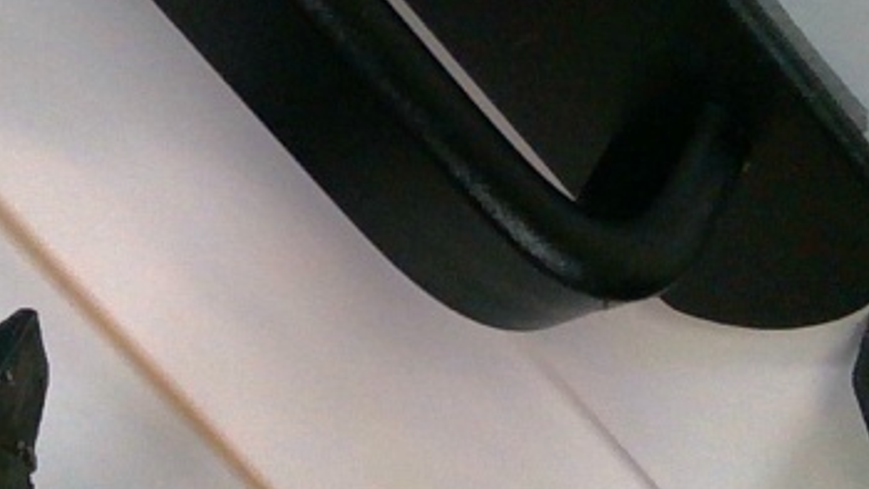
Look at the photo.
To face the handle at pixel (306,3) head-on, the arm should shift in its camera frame up.
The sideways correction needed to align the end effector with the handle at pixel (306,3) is 1.1 cm left.
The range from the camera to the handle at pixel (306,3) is 6.9 cm.
